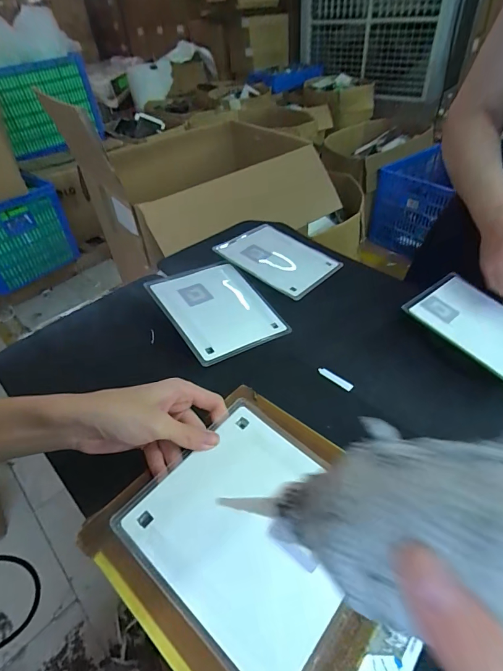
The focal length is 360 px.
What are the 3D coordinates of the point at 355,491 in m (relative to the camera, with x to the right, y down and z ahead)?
(0.042, 0.063, 0.147)

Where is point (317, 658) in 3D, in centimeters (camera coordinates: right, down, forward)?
(4.2, 20.4, 22.8)

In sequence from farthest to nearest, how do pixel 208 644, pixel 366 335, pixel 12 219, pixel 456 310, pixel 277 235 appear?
1. pixel 12 219
2. pixel 277 235
3. pixel 366 335
4. pixel 456 310
5. pixel 208 644

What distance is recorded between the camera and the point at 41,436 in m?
0.297

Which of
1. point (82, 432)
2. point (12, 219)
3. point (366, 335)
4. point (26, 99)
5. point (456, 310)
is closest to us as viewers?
point (82, 432)

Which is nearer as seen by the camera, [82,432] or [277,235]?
[82,432]

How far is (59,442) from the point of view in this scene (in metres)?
0.302

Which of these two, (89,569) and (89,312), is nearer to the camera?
(89,312)

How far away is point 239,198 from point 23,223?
4.166ft

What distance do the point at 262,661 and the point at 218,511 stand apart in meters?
0.097

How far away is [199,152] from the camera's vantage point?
42.41 inches

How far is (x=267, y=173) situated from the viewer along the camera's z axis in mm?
804

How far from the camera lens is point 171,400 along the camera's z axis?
32.6 centimetres

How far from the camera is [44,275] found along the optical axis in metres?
1.777

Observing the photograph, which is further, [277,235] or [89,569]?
[89,569]

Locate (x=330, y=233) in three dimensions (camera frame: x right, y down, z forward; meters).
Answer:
(0.275, -0.355, 1.264)

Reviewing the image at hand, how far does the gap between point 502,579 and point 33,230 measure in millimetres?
1944

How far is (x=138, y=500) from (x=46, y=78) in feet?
7.377

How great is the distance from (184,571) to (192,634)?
3.7 centimetres

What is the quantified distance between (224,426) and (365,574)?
0.217m

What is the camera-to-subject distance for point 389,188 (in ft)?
5.392

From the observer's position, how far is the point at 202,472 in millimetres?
314

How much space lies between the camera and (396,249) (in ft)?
6.173
